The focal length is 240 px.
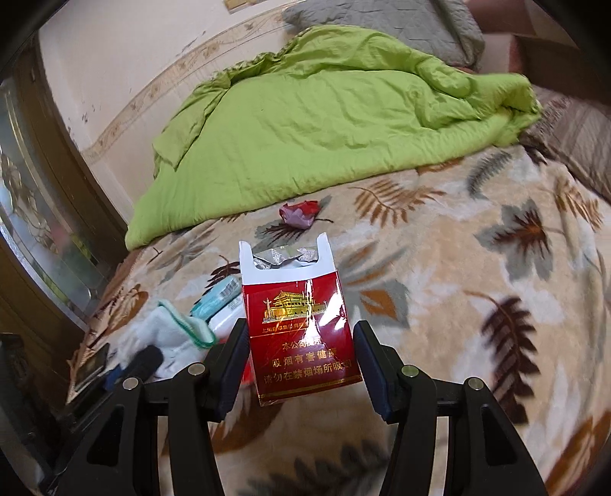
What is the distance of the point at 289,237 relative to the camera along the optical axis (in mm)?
374

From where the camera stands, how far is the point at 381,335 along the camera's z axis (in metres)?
0.196

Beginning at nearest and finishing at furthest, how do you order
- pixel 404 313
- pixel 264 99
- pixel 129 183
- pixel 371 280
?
pixel 404 313
pixel 371 280
pixel 264 99
pixel 129 183

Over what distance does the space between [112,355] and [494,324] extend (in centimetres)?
57.2

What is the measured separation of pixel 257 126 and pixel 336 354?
21.70 inches

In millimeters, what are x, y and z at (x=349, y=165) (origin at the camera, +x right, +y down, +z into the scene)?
(94, -192, 419)

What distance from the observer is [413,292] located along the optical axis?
212mm

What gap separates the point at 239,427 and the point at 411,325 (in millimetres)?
183

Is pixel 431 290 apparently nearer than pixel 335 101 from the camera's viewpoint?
Yes

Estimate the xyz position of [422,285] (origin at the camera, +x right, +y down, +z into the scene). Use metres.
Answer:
(0.121, 0.021, 0.211)

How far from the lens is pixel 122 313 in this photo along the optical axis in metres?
0.403

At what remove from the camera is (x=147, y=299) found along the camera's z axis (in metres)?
0.410

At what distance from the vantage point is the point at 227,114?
0.506m

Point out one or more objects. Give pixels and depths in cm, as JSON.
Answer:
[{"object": "crumpled red wrapper", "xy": [300, 214], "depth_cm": 34.7}, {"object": "red cigarette pack", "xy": [302, 328], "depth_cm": 11.1}]

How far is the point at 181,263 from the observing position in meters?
0.458

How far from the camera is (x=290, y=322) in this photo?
112 millimetres

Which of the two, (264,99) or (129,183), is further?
(129,183)
